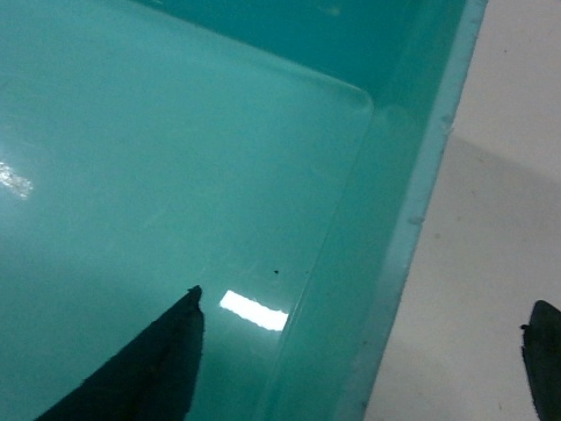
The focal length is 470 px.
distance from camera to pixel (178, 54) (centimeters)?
Depth: 18.7 centimeters.
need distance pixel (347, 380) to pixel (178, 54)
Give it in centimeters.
Close to 15.8 centimeters.
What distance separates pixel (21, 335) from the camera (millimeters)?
It's about 155 millimeters away.
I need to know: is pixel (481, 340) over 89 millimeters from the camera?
Yes
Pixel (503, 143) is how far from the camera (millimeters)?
Estimated at 184 millimeters.
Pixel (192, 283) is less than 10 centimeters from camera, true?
No
